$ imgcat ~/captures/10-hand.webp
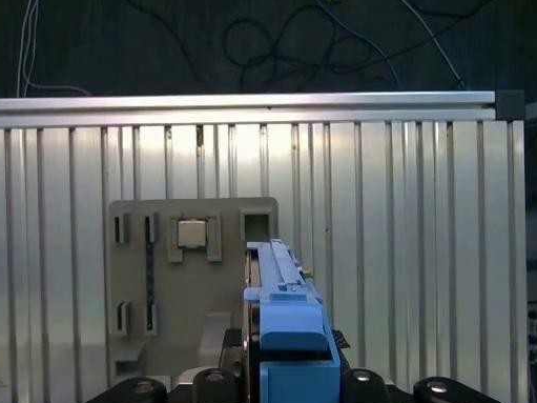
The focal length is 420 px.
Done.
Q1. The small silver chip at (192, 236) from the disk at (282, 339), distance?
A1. My estimate is 15.7in.

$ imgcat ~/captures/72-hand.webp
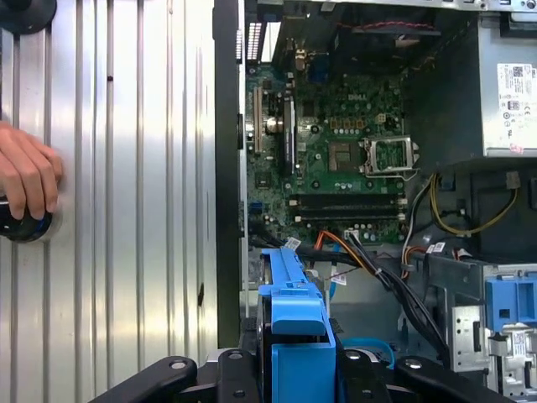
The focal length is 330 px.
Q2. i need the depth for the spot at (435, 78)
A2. Depth: 15.6in.

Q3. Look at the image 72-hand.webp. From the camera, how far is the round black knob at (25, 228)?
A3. I'd say 15.4in.

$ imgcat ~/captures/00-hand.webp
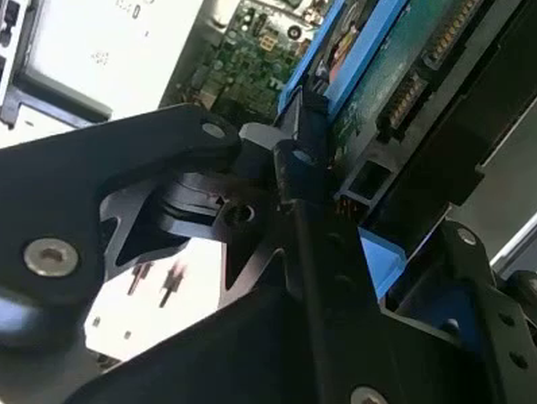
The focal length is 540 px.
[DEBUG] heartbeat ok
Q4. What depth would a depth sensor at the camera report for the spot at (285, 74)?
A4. It's 17.6in away.

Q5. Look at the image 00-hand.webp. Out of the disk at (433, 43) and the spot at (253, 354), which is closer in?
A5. It looks like the spot at (253, 354) is nearer.

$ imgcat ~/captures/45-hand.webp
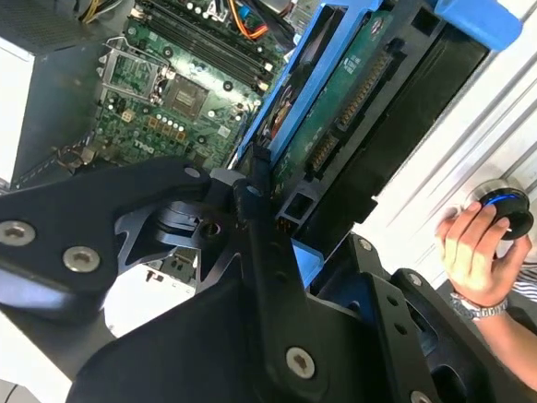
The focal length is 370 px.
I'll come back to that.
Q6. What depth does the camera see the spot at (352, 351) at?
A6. Estimated at 3.3in.

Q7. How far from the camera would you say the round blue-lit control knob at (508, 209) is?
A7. Roughly 17.1in.

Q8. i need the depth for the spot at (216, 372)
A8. Around 2.6in.

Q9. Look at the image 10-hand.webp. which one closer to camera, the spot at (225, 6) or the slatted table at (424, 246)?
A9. Should be the slatted table at (424, 246).

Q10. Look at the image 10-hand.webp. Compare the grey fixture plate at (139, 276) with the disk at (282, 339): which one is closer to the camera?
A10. It looks like the disk is nearer.

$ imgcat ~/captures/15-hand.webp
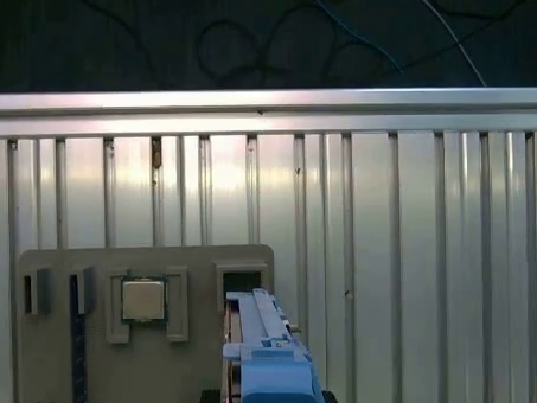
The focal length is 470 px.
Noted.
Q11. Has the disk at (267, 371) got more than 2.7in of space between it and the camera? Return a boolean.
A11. True

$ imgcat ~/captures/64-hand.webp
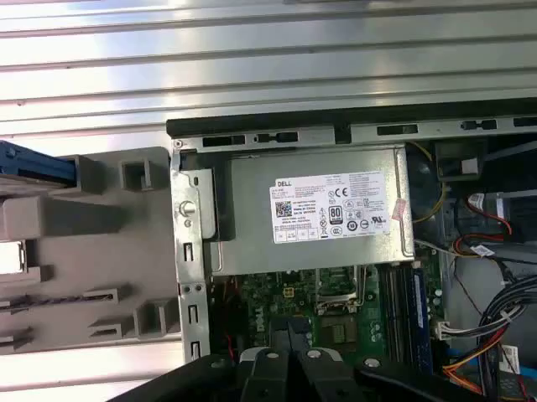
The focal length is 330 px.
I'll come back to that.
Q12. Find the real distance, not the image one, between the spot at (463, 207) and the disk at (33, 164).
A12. Estimated: 15.2in.

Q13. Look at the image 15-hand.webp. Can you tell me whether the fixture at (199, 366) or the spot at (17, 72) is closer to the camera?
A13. The fixture at (199, 366), by the look of it.

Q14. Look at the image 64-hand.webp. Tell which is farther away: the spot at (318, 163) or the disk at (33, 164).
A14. That's the disk at (33, 164).

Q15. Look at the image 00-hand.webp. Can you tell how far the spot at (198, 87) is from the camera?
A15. It's 18.2in away.

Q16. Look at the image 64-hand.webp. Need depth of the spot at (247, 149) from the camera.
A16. It's 8.3in away.

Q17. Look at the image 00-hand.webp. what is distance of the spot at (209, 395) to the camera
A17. Around 2.7in.

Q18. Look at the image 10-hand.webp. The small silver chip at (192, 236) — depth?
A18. Estimated at 19.7in.

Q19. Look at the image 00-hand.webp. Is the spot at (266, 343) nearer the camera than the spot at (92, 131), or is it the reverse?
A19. Going with the spot at (266, 343).

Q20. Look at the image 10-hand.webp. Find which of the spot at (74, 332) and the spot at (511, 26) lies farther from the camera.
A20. The spot at (511, 26) is further.

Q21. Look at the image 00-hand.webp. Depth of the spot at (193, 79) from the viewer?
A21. About 18.1in.

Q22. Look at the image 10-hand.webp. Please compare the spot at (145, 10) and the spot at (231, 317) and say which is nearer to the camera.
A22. The spot at (231, 317) is nearer the lens.

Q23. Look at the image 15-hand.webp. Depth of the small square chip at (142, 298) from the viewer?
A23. About 14.2in.

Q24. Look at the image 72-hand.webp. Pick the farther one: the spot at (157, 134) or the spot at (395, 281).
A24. That would be the spot at (157, 134).

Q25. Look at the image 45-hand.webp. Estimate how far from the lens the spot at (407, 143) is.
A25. Approximately 4.2in.

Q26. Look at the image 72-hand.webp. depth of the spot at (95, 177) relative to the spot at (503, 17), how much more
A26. My estimate is 4.6in.

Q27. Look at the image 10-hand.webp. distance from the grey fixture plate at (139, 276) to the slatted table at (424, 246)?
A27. About 14.2in.

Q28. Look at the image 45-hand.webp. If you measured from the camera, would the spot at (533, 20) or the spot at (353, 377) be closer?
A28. The spot at (353, 377) is closer.

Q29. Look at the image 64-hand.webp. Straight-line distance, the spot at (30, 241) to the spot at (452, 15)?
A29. Estimated: 21.7in.

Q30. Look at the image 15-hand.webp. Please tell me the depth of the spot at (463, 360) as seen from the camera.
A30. Roughly 15.9in.

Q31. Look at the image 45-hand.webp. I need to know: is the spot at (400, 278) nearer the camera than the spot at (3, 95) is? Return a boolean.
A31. True

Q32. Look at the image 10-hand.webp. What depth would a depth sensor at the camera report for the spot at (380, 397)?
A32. It's roughly 4.0in from the lens.

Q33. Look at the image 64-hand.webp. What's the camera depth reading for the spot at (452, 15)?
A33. I'd say 15.4in.

